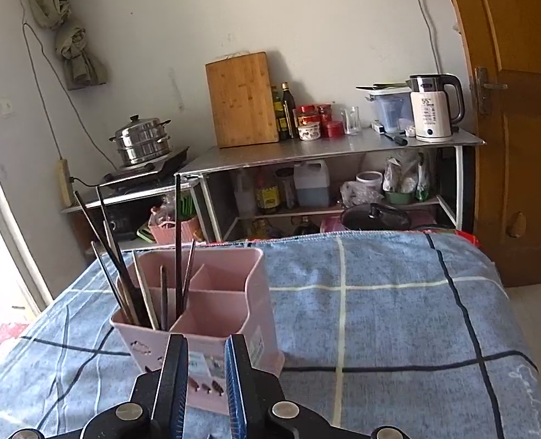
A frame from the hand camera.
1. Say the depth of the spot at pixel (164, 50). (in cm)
154.5 cm, roughly.
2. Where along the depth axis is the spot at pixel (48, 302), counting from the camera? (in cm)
Its depth is about 133.3 cm.
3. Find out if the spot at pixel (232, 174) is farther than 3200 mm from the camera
no
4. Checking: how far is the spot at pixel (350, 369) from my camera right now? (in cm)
I'd estimate 33.1 cm.
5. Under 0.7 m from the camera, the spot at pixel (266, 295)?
yes
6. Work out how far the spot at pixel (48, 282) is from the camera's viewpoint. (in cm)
About 130.9 cm.
